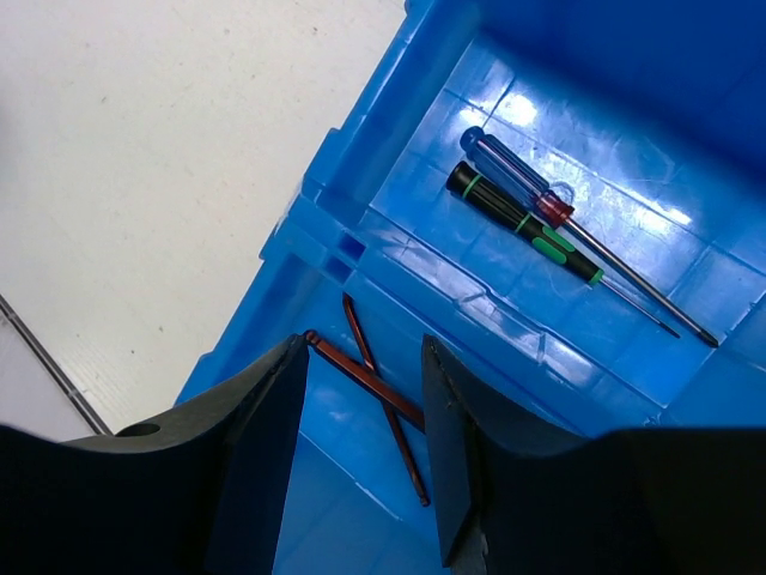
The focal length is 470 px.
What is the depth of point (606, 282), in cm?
25.3
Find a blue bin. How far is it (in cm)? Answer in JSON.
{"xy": [628, 101], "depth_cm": 24.2}
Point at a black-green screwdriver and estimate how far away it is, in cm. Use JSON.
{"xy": [467, 182], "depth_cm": 26.1}
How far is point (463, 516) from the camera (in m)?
0.076
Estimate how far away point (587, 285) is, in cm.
25.7
